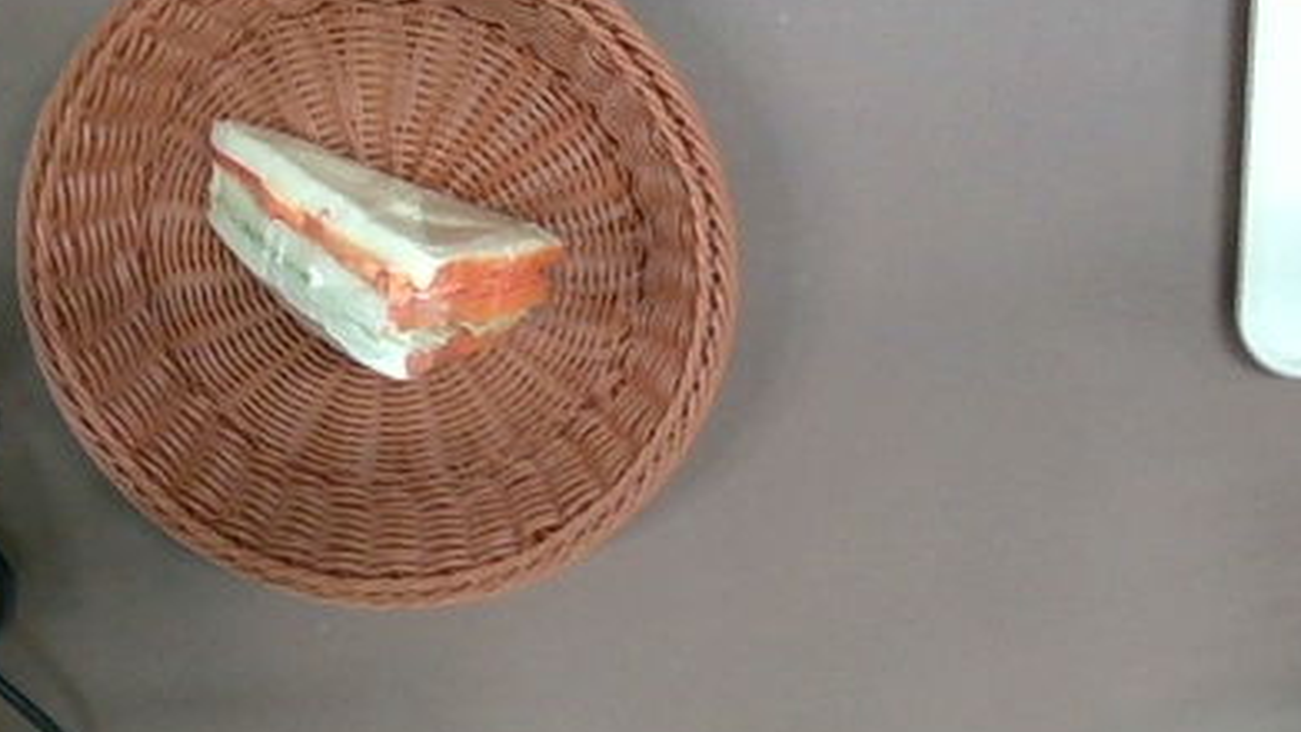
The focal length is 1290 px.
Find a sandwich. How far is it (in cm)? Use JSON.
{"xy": [374, 241], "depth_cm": 49.9}
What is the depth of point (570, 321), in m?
0.57
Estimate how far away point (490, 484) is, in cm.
57.2
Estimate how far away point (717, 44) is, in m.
0.55
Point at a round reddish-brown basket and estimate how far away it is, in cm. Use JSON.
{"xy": [154, 394], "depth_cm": 55.6}
